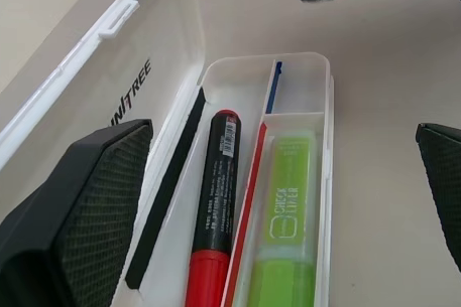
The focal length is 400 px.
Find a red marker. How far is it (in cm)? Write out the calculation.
Position in the image: (210, 238)
Opposite edges: (196, 223), (232, 229)
Apparent span = √((232 − 196)² + (229 − 223)²) = 36 px
True span ≈ 1.7 cm
Distance = focal length × true span ÷ apparent span = 400 × 1.7 ÷ 36 = 18.9 cm
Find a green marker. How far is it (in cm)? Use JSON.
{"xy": [284, 262], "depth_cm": 16.4}
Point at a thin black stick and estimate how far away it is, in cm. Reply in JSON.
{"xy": [166, 191], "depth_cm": 21.9}
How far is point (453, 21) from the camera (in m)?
0.30
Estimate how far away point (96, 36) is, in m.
0.16
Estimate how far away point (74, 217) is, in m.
0.06
